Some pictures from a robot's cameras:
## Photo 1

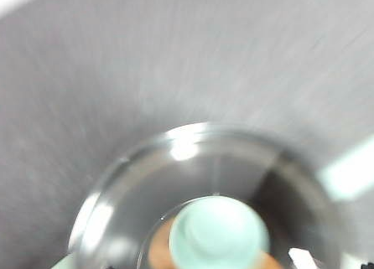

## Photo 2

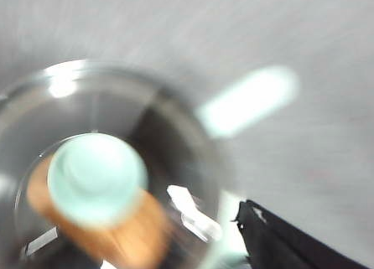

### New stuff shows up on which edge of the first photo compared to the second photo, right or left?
left

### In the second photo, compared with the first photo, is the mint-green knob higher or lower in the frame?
higher

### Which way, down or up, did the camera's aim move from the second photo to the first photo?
up

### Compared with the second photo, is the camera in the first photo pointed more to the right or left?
left

